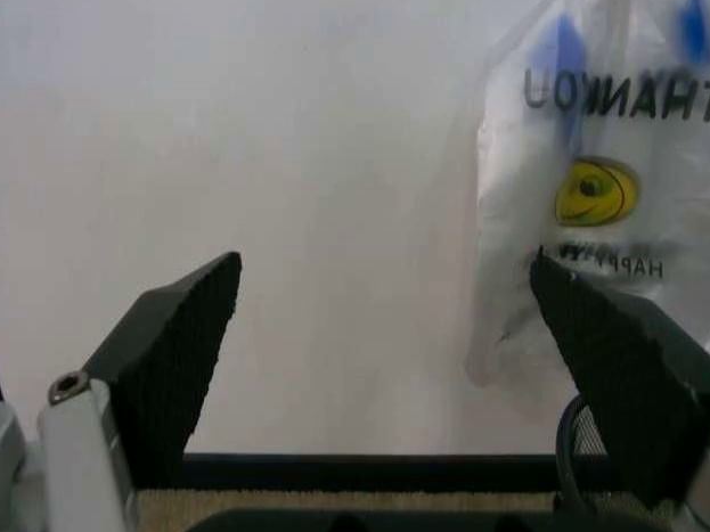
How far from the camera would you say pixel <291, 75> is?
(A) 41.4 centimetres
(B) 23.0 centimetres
(A) 41.4 centimetres
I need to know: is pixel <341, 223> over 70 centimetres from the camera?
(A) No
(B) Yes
(A) No
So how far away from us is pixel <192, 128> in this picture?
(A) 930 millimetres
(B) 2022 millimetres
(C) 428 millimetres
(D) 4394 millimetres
(C) 428 millimetres
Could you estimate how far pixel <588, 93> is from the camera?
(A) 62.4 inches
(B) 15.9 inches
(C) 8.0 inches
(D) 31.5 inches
(B) 15.9 inches
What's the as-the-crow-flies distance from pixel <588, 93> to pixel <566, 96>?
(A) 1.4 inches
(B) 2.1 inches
(B) 2.1 inches
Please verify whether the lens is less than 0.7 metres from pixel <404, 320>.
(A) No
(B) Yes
(B) Yes
